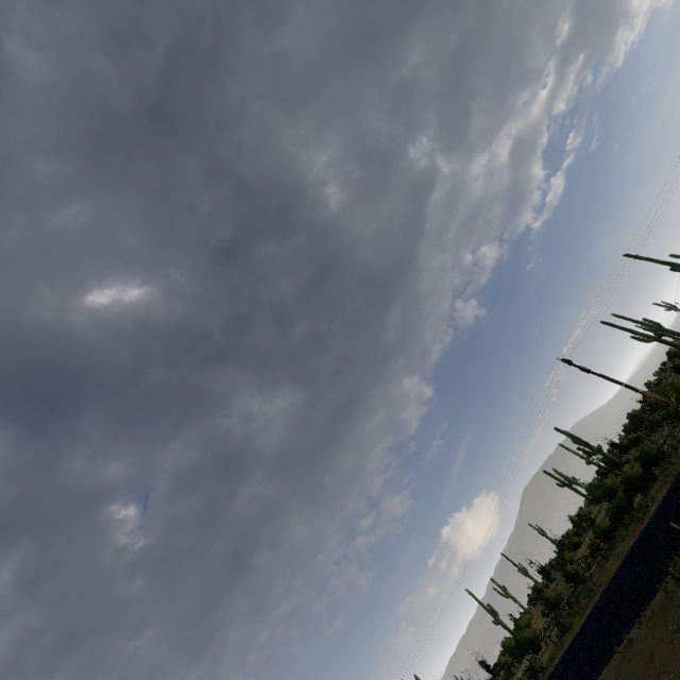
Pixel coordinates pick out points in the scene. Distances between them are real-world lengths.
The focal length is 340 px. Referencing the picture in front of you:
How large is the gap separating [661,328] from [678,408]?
1738 inches

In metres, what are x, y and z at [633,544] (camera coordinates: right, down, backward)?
(16.96, 11.81, -19.62)

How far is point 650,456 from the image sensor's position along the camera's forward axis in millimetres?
22328

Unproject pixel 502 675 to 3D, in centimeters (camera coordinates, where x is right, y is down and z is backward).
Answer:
(2325, 4810, -4878)

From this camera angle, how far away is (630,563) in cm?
1806

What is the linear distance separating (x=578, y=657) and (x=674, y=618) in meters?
10.7

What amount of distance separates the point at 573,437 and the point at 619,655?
128 ft

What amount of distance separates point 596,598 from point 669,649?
47.1ft

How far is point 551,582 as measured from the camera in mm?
51531

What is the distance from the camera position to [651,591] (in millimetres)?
13305

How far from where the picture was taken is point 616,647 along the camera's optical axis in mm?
13594

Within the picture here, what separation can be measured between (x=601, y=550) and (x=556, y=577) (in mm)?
26316

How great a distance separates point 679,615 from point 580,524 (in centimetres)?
5340

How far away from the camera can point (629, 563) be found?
719 inches

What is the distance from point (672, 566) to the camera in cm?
1195

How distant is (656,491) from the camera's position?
20.7 m

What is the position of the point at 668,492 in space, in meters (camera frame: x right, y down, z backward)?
(17.95, 8.32, -18.56)

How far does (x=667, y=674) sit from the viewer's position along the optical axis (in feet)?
31.4
